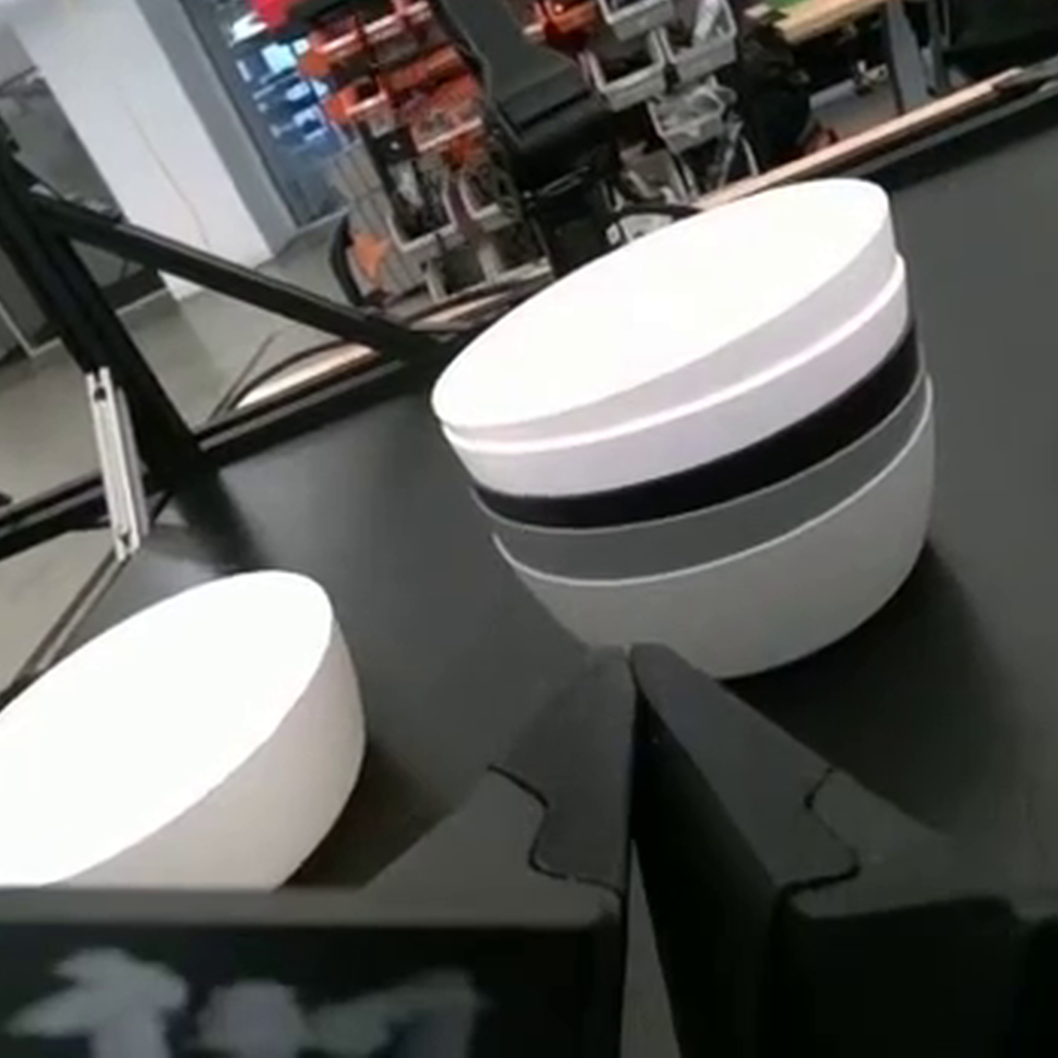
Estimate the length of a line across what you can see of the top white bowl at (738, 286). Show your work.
True span ≈ 14.0 cm
Edges: (443, 423), (891, 219)
Span in the image = √((891 - 443)² + (423 - 219)²) = 492 px
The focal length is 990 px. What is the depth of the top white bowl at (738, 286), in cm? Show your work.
Distance = focal length · true span / span in the image = 990 · 14.0 / 492 = 28.2 cm
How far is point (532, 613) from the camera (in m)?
0.409
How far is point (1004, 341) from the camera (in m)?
0.439
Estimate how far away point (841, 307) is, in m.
0.264
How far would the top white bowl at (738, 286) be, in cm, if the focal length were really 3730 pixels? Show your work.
Distance = focal length · true span / span in the image = 3730 · 14.0 / 492 = 106.1 cm
